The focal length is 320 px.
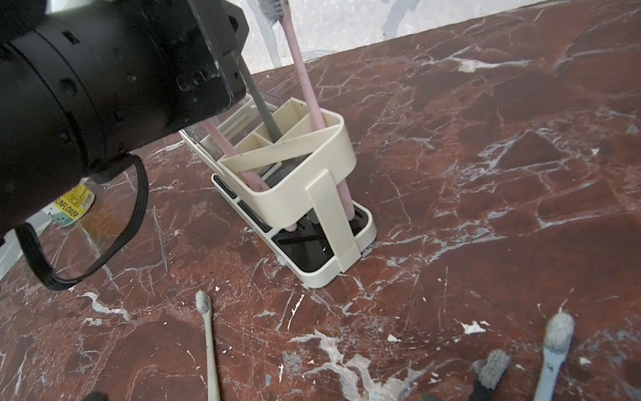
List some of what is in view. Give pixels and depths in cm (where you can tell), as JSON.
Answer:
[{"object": "marble table", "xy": [550, 134], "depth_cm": 31.7}, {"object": "grey toothbrush", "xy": [257, 104]}, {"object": "toothbrush holder", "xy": [324, 194], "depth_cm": 22.7}, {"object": "grey-green toothbrush", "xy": [211, 380], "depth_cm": 24.0}, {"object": "tall pink toothbrush", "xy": [298, 53]}]

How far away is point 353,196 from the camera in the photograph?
0.339 meters

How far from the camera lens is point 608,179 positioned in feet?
0.901

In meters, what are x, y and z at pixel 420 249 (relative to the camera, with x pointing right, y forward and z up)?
(0.077, 0.277, -0.038)

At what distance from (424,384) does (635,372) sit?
10.1 cm

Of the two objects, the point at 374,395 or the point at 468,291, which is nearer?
the point at 374,395

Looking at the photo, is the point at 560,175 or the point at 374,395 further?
the point at 560,175

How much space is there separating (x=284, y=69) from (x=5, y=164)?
0.550m

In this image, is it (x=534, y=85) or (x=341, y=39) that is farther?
(x=341, y=39)

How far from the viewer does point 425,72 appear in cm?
43.7

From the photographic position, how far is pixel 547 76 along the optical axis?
36.4 cm

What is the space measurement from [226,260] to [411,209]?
7.47 inches

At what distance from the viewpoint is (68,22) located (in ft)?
0.351

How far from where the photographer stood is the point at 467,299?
0.794 ft

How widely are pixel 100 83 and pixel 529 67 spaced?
1.320 feet

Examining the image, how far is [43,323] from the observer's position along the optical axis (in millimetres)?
354

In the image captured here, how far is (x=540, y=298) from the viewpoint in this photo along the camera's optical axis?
23.2cm

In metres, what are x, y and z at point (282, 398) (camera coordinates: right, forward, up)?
(-0.028, 0.226, -0.137)
